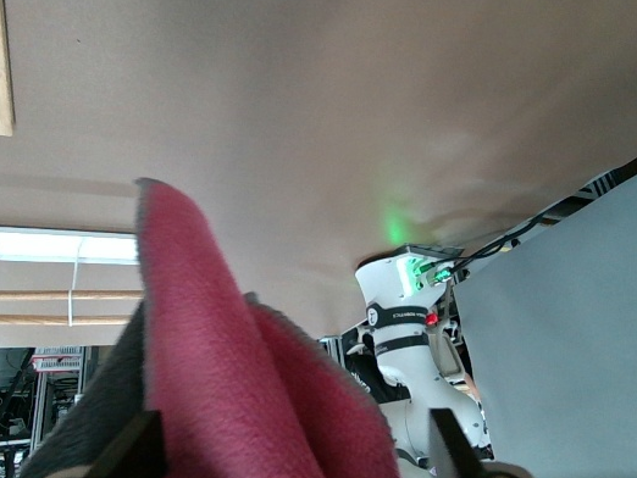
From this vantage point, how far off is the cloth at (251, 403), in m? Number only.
0.149
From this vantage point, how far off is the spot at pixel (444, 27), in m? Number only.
0.464
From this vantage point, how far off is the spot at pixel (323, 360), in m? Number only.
0.186
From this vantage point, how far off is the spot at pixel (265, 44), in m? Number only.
0.463
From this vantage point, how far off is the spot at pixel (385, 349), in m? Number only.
0.988
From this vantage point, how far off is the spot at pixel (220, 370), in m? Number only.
0.155
